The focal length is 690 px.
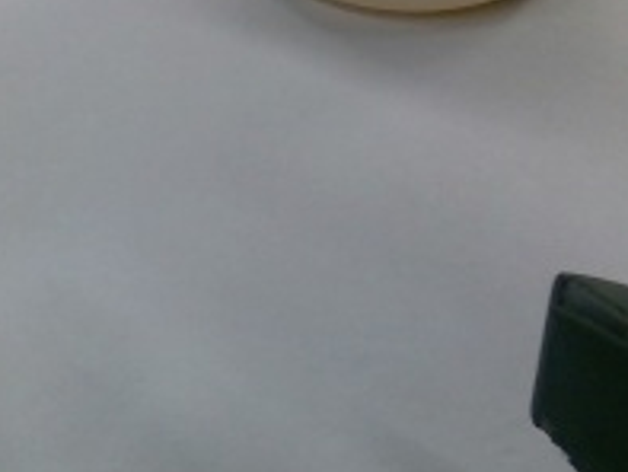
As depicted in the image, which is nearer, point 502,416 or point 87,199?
point 502,416

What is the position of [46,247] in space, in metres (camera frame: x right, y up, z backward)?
(-0.062, -0.002, -0.152)

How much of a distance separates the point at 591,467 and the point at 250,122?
4.68 inches

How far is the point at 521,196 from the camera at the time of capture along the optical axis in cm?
17.3

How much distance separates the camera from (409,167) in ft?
0.579

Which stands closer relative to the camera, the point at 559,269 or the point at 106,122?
the point at 559,269

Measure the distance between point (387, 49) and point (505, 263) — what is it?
77mm

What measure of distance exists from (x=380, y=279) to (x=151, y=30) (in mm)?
109

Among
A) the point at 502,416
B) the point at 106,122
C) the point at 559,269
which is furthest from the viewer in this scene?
the point at 106,122

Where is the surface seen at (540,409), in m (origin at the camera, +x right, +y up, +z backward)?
(0.030, -0.024, -0.102)

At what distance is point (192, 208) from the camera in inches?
6.41

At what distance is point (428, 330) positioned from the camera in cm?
14.7

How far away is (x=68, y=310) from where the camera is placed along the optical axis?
14.2cm

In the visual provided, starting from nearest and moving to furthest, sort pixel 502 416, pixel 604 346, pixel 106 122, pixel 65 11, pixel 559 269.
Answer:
pixel 604 346 < pixel 502 416 < pixel 559 269 < pixel 106 122 < pixel 65 11

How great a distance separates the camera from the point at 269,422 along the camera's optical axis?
131mm

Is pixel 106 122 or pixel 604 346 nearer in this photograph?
pixel 604 346

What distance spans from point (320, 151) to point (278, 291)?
0.044m

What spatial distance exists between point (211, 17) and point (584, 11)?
0.108 m

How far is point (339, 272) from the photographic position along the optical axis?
15.4 centimetres

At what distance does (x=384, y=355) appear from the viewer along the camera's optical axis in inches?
5.60

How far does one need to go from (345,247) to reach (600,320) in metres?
0.075

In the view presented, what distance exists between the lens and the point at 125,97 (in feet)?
0.613

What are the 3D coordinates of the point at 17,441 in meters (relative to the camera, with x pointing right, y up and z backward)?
(-0.056, -0.039, -0.123)
